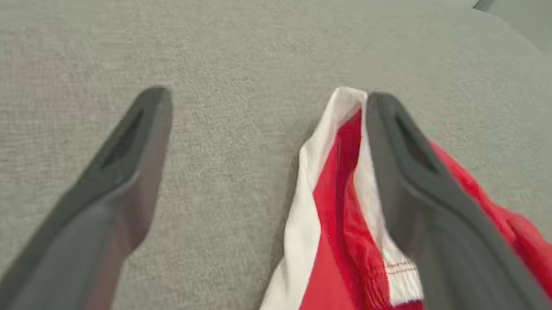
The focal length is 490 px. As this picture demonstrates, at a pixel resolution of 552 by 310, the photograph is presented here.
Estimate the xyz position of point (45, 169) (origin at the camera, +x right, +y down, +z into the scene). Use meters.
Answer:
(-0.100, 0.006, 0.211)

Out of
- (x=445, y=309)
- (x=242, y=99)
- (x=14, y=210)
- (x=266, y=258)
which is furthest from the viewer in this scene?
(x=242, y=99)

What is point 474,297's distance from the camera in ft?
0.223

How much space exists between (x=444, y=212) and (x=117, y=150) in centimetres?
5.6

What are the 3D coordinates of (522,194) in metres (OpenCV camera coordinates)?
(0.182, 0.028, 0.375)

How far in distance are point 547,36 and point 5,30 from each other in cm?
178.6

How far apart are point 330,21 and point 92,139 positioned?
0.791 ft

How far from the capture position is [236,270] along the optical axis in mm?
229

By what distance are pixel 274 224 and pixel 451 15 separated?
382 millimetres

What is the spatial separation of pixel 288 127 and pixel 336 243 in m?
0.075

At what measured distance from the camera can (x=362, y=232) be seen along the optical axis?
0.255 metres

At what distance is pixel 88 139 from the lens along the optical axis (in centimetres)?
22.7

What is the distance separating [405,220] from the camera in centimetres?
8.5

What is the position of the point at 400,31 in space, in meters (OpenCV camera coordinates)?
(0.116, -0.115, 0.448)

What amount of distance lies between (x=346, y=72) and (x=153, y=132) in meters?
0.283

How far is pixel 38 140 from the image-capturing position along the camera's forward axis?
21.6cm

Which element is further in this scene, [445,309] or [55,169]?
[55,169]

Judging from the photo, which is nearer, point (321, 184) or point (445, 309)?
point (445, 309)

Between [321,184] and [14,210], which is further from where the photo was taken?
[321,184]

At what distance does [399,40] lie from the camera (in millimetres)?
431

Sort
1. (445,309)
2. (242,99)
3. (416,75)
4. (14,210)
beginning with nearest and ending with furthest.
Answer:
(445,309), (14,210), (242,99), (416,75)

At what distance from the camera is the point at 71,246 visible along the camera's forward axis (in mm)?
70

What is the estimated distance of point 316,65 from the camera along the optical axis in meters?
0.346
